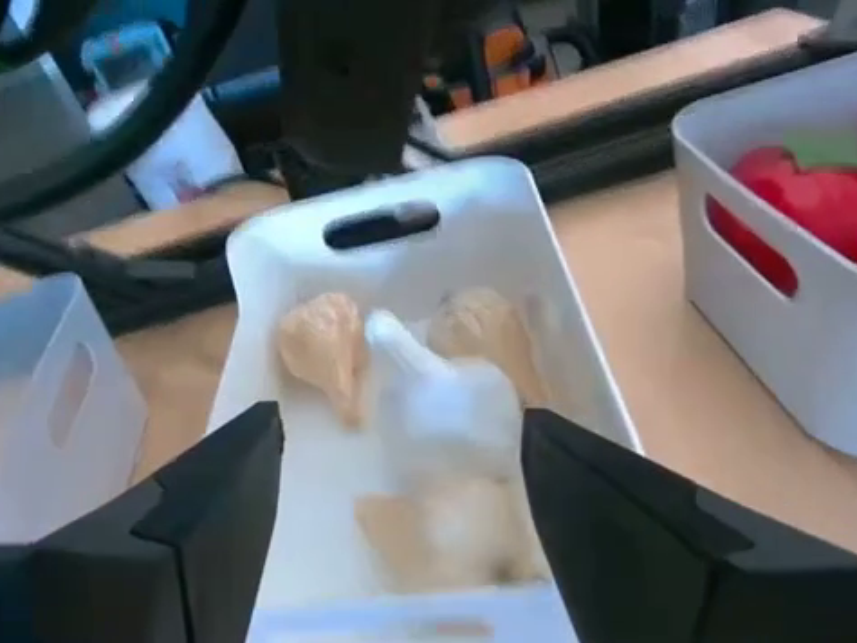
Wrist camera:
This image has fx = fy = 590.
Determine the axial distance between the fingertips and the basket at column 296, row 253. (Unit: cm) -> 19.0 centimetres
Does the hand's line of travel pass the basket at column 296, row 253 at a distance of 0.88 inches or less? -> No
